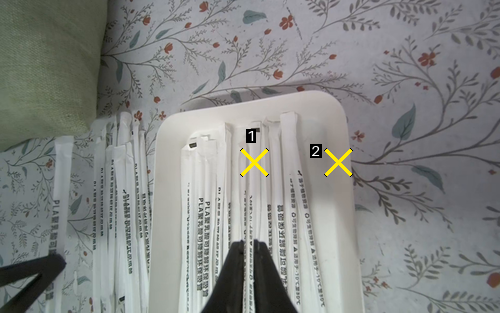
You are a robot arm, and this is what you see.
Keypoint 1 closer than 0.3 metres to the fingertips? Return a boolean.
True
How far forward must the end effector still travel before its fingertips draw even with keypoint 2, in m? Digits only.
0.087
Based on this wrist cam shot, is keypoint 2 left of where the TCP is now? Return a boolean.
False
